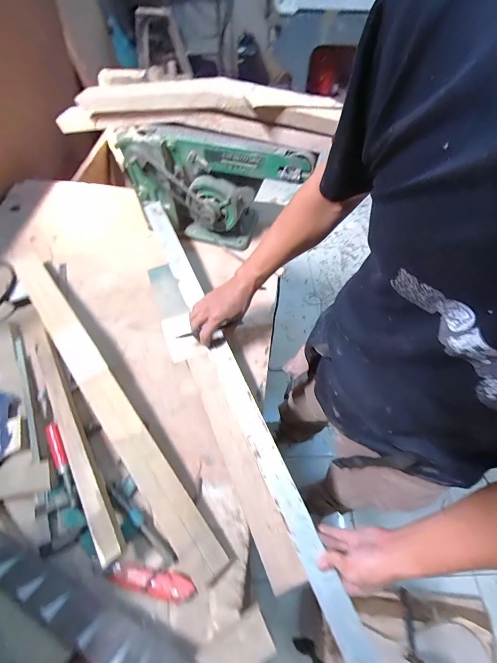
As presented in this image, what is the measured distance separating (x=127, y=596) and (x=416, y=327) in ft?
1.852

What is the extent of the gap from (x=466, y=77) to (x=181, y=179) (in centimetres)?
62.8

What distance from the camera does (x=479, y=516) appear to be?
33.7 cm

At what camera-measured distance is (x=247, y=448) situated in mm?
543

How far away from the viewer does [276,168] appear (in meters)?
0.607

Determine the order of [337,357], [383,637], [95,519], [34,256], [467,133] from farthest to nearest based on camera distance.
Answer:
1. [383,637]
2. [34,256]
3. [95,519]
4. [337,357]
5. [467,133]

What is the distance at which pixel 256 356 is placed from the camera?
2.148ft

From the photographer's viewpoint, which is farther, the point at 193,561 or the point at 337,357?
the point at 193,561

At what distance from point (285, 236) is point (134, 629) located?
0.620m

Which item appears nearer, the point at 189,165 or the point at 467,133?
the point at 467,133

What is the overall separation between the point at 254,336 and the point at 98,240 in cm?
52.4

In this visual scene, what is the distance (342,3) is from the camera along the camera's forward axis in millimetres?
1853

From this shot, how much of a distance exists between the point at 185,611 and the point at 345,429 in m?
0.379

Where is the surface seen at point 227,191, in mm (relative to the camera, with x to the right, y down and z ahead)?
(-51, -334, 693)

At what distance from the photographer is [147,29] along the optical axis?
4.700ft

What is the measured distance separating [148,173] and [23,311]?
0.444 metres

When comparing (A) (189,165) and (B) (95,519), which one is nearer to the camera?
(B) (95,519)

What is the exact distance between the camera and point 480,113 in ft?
0.517

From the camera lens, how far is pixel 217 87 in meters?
0.539

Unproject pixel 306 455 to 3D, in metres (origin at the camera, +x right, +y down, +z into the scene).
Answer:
(0.236, 0.508, 1.190)

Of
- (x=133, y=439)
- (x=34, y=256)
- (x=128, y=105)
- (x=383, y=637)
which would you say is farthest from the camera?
(x=383, y=637)

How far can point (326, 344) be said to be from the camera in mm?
435

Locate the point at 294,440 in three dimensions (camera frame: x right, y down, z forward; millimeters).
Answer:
(180, 428, 1141)
